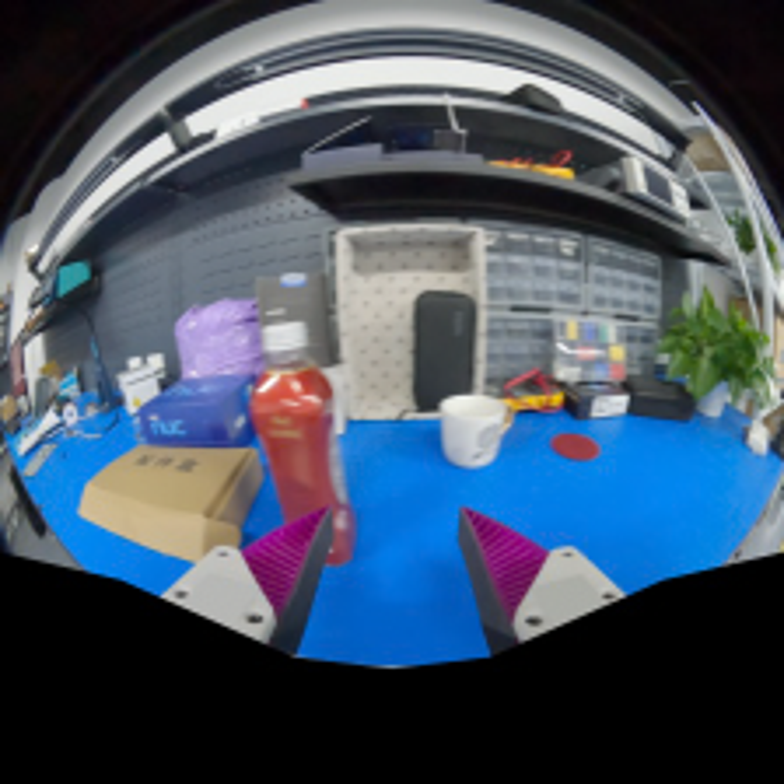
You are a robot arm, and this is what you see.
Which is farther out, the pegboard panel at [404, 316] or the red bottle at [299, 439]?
the pegboard panel
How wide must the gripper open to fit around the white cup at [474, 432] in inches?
3.2 in
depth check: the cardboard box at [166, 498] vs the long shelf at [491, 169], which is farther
the long shelf
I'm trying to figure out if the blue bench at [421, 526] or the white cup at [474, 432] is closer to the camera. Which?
the blue bench
